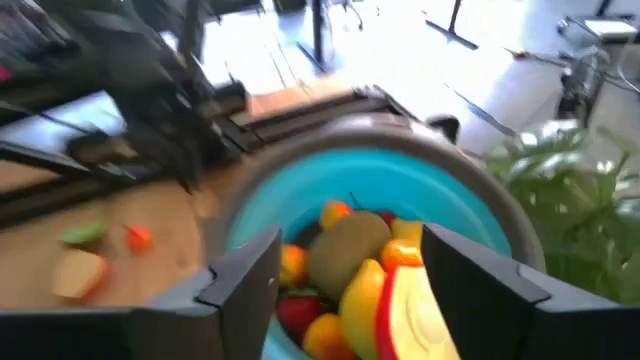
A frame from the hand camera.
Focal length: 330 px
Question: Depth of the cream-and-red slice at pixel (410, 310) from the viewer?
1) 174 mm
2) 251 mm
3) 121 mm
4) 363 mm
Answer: 1

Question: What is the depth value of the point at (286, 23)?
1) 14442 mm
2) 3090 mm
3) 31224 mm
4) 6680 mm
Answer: 2

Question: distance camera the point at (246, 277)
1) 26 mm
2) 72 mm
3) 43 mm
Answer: 2

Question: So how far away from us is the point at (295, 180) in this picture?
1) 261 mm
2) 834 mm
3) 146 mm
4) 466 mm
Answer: 1

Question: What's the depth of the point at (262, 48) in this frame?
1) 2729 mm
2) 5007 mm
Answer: 1

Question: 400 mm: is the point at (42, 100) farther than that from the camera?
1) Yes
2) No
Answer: 1

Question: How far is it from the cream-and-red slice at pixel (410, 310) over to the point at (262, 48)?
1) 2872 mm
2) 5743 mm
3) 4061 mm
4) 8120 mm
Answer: 1

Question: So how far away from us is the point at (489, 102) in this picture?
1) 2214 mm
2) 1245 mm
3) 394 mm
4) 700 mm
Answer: 1

